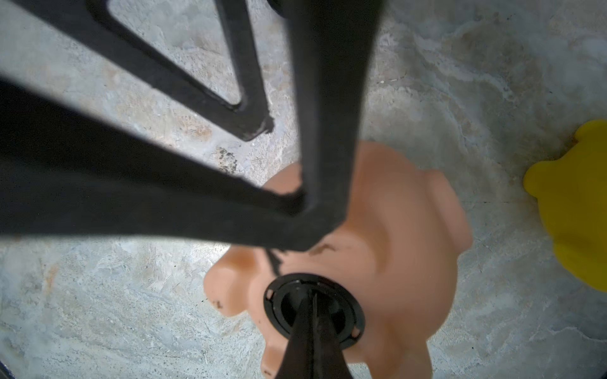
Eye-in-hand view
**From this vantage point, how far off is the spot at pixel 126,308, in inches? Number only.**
7.7

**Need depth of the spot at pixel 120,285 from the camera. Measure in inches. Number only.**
7.5

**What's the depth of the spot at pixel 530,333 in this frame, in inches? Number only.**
8.3

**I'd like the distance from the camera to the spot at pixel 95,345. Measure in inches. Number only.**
7.9

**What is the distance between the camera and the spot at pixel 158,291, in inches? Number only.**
7.6

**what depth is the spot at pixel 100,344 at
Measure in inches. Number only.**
7.9

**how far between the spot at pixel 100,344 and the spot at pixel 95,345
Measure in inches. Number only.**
0.2

